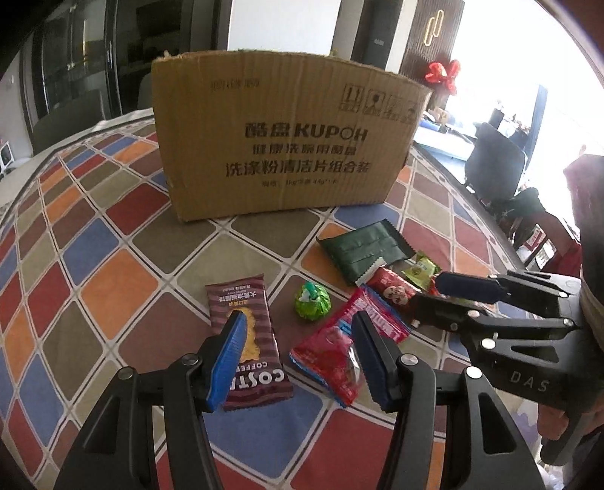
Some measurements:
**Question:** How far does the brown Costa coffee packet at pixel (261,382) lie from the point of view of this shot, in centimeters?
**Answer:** I'd estimate 13 centimeters.

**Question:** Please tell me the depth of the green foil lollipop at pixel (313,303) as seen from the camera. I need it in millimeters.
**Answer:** Maybe 150 millimeters.

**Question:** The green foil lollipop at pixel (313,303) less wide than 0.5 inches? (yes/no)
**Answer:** No.

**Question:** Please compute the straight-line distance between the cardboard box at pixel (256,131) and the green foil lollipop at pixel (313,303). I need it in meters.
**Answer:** Approximately 0.13 meters.

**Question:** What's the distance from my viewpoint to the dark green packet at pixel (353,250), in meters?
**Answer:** Somewhere near 0.20 meters.

